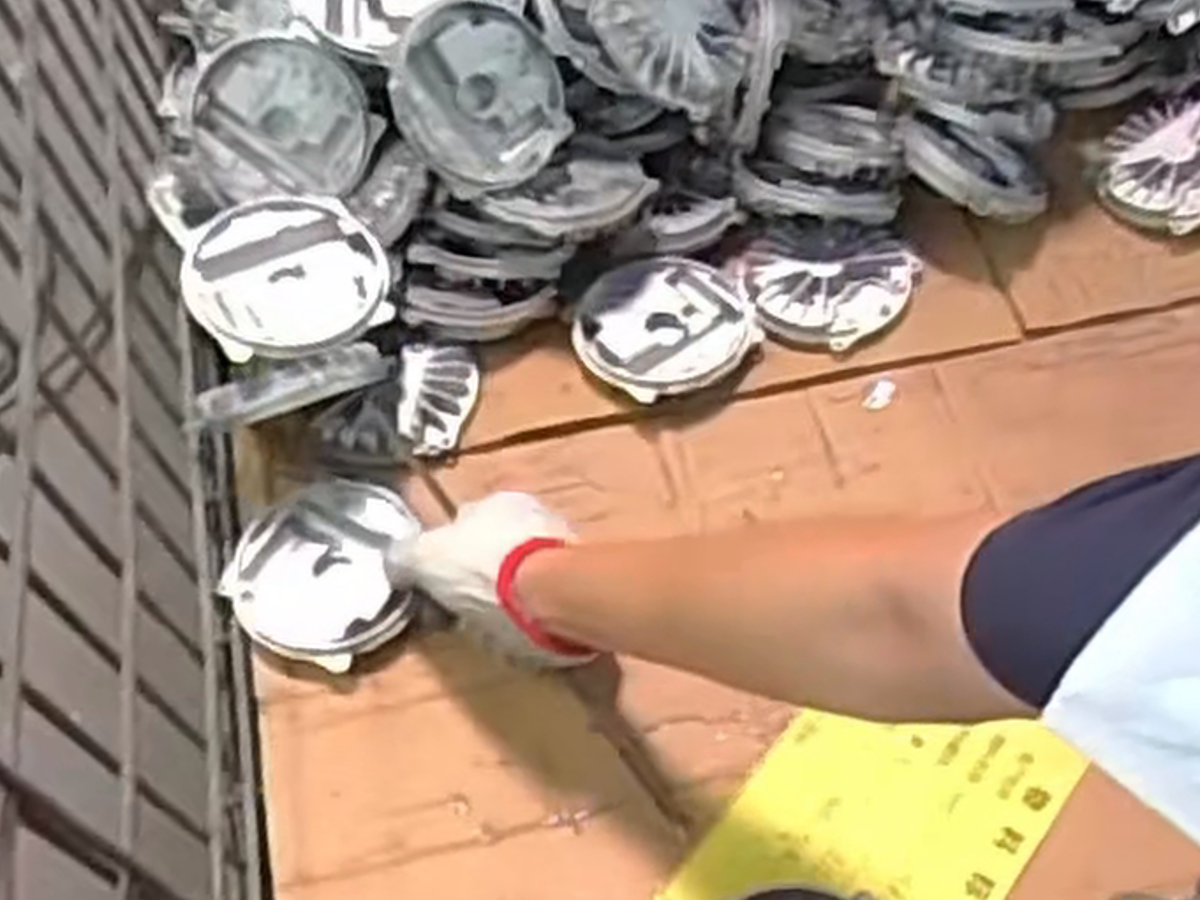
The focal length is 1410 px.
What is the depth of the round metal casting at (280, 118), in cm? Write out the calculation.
Edge pixels: (188, 118), (371, 118)
Physical size ≈ 11.3 cm
Size in the image = 371 - 188 = 183 px
Depth = focal length · physical size / size in the image = 1410 · 11.3 / 183 = 87.1 cm
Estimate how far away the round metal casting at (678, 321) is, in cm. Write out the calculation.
Edge pixels: (569, 334), (764, 334)
Physical size ≈ 12.0 cm
Size in the image = 764 - 569 = 195 px
Depth = focal length · physical size / size in the image = 1410 · 12.0 / 195 = 86.8 cm
